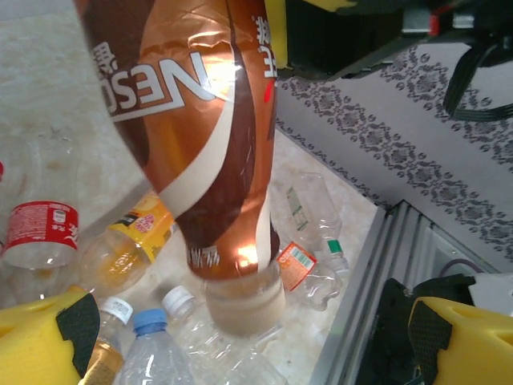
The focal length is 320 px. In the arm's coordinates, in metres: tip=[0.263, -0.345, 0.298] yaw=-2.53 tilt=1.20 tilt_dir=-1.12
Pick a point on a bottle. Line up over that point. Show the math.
Bottle: pixel (155, 361)
Going straight down, the gripper lands: below the image
Gap right in the image ≈ 0.008 m
Gap up in the image ≈ 0.039 m
Image right, in the arm's axes = (cos(yaw), sin(yaw)) = (cos(-2.53), sin(-2.53)) = (-0.819, -0.574)
Image up, in the arm's axes = (-sin(yaw), cos(yaw)) = (0.574, -0.819)
Move = gap right × image right + gap up × image up = 0.008 × (-0.819, -0.574) + 0.039 × (0.574, -0.819) = (0.016, -0.037) m
Goal = tip + move = (0.263, -0.345) + (0.016, -0.037) = (0.279, -0.382) m
Distance to move = √(0.016² + (-0.037)²) = 0.040 m
Lined up already (within 0.02 m)? 0.040 ≥ 0.02, so no
